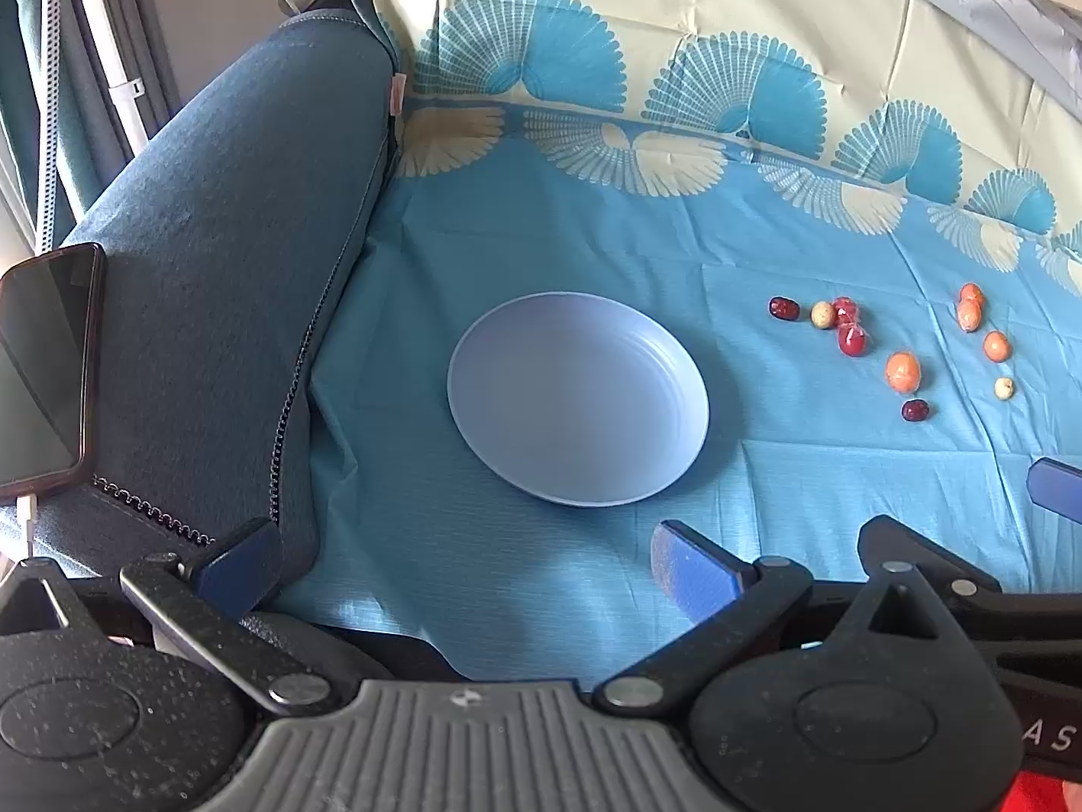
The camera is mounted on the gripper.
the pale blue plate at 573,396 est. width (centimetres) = 19.8
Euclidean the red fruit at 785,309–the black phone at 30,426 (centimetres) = 59.5
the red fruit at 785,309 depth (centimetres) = 49.0
